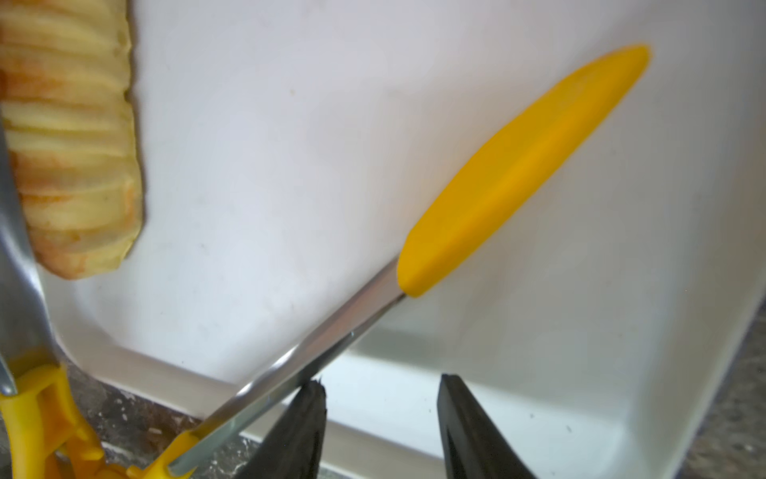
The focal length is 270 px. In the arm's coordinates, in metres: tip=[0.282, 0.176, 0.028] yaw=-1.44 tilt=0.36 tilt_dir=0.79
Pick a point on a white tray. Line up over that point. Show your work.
White tray: at (315, 112)
Going straight down, the gripper lands at: (392, 363)
Gap right in the image ~ -0.027 m
Gap up in the image ~ 0.090 m
Image right, in the arm's axes = (cos(yaw), sin(yaw)) = (cos(-1.44), sin(-1.44)) = (0.130, -0.991)
Image up, in the arm's axes = (-sin(yaw), cos(yaw)) = (0.991, 0.130)
Move = gap right * image right + gap up * image up = -0.027 * (0.130, -0.991) + 0.090 * (0.991, 0.130) = (0.086, 0.038) m
New position = tip + move = (0.282, 0.176) + (0.086, 0.038) = (0.368, 0.214) m
Length of the move = sqrt(0.086**2 + 0.038**2) = 0.094 m
Already lined up (within 0.02 m)? 0.094 >= 0.02, so no
